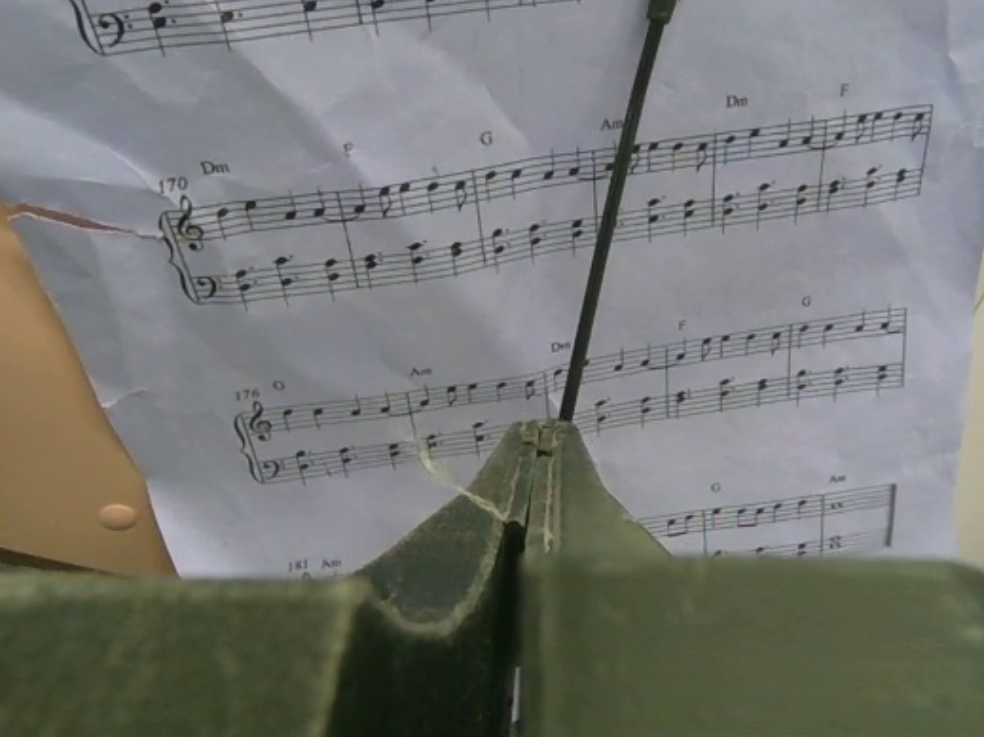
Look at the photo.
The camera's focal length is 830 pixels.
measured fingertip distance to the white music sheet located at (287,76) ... 3.3 inches
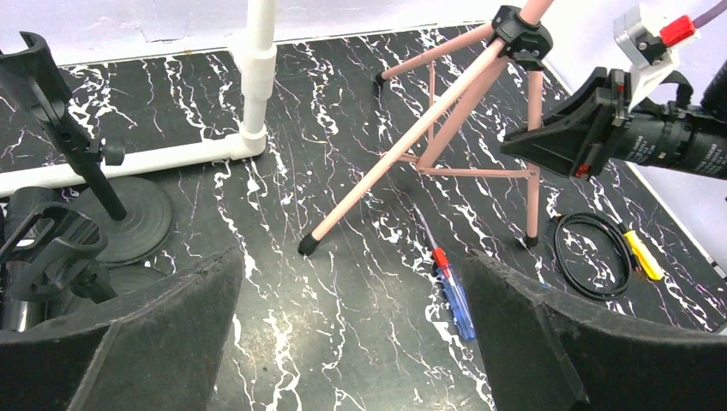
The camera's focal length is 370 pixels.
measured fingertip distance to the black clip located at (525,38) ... 11.2 inches
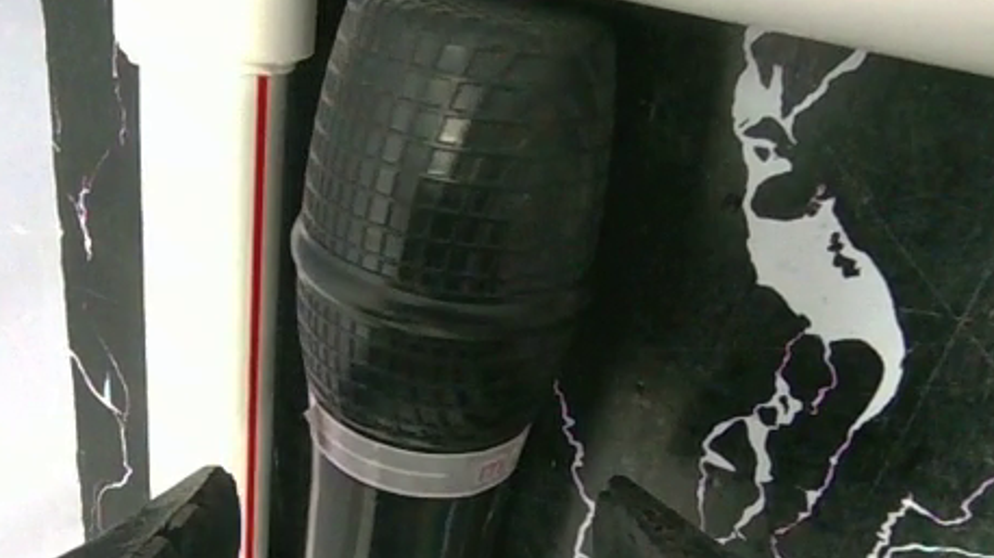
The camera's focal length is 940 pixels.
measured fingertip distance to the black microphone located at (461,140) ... 2.2 inches
